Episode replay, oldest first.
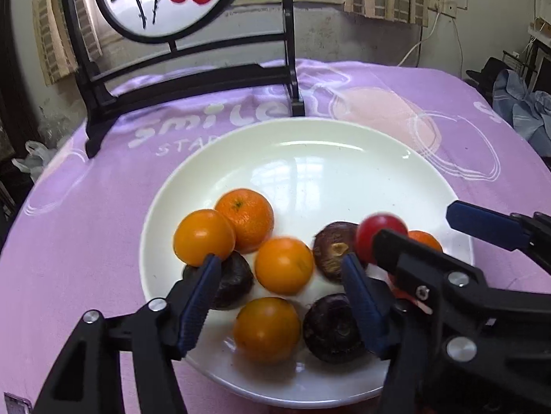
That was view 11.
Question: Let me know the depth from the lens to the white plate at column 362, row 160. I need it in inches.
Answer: Roughly 9.1 in.

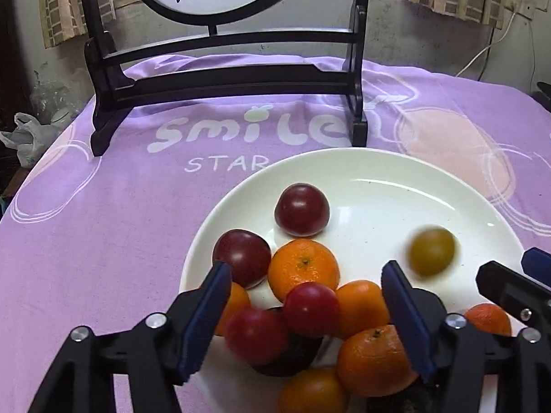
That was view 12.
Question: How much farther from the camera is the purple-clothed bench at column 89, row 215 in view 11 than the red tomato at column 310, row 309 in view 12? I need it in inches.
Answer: 3.4 in.

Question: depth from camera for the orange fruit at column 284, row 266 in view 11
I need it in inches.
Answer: Roughly 5.0 in.

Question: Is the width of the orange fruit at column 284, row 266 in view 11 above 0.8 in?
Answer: Yes.

